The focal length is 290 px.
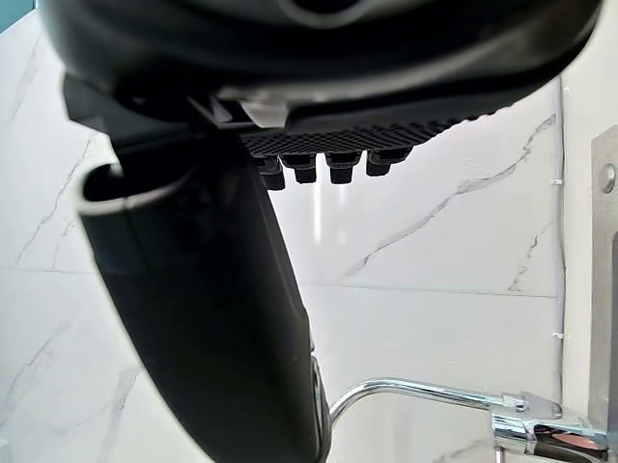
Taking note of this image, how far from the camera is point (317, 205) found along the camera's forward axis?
21.79 inches

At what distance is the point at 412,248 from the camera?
48.4 cm

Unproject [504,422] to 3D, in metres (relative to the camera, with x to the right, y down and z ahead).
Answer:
(0.204, 0.202, 0.311)

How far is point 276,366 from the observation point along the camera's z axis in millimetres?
65

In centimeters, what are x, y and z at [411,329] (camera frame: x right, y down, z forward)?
(16.1, 15.7, 48.3)

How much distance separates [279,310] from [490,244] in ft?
1.52

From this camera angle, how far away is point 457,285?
45.6 centimetres

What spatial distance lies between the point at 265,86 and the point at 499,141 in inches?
19.42

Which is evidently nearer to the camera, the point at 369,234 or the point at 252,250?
the point at 252,250

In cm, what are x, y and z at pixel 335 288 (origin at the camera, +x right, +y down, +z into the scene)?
(3.8, 10.0, 53.8)

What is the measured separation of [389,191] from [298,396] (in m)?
0.46

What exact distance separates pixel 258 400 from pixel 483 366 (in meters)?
0.49

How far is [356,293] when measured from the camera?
0.52m

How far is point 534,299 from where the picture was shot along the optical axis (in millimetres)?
417

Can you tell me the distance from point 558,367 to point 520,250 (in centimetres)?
17.0

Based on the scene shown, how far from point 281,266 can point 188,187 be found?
29 mm

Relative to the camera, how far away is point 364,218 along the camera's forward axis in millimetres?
517

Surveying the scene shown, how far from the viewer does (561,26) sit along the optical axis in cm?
4.2

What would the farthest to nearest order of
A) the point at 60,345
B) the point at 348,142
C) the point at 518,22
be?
the point at 60,345 > the point at 348,142 > the point at 518,22

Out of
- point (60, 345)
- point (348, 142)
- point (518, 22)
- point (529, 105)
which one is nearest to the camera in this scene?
point (518, 22)

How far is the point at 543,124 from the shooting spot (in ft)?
1.35

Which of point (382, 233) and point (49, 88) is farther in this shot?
point (49, 88)

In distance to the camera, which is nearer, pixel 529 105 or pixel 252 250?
pixel 252 250
